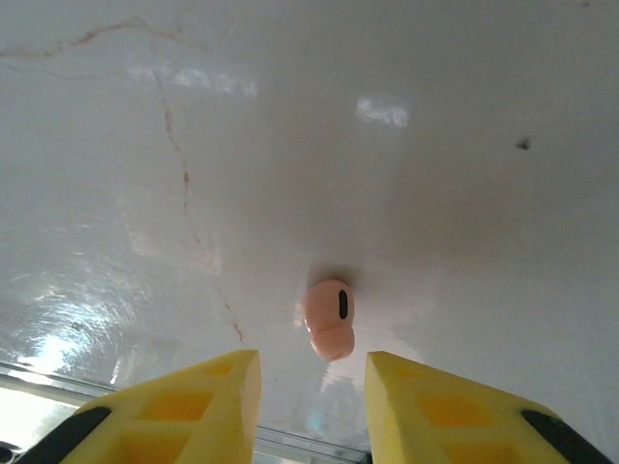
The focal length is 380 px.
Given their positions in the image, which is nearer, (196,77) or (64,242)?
(196,77)

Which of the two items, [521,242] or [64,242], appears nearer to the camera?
[521,242]

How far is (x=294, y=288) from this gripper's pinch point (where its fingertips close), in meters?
0.031

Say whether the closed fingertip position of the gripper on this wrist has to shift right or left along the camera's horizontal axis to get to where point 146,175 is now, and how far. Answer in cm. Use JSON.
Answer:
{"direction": "left", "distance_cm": 4.2}

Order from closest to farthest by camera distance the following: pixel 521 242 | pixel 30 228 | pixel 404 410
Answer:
pixel 404 410, pixel 521 242, pixel 30 228

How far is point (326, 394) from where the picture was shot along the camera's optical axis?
183mm

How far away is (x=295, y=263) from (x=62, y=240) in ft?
0.262

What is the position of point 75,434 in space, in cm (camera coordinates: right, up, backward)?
(-3.5, -3.0, -5.6)

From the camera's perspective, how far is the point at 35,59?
0.077 m

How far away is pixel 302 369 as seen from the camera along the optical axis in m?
0.166

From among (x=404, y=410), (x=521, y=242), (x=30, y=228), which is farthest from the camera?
(x=30, y=228)

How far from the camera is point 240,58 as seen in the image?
2.70 inches

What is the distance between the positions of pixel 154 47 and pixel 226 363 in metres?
0.065

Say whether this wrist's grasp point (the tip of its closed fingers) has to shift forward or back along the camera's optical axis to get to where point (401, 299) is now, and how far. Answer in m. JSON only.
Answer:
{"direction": "forward", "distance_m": 0.020}

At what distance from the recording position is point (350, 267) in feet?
0.351

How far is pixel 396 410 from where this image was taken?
0.064 metres

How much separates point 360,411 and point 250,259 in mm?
121

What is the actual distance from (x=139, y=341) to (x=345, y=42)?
16.6cm

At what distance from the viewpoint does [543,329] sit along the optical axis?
111mm

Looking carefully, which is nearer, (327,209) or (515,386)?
(327,209)

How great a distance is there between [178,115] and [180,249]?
0.159ft

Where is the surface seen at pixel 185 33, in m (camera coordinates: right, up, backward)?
(-0.022, 0.035, -0.067)

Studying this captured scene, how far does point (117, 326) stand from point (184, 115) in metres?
0.127

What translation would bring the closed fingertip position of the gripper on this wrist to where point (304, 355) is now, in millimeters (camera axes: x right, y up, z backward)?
(-3, -16, -60)

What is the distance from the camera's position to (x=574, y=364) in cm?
12.2

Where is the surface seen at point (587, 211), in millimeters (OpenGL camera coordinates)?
(58, 4, -79)

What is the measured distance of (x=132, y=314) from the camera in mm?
158
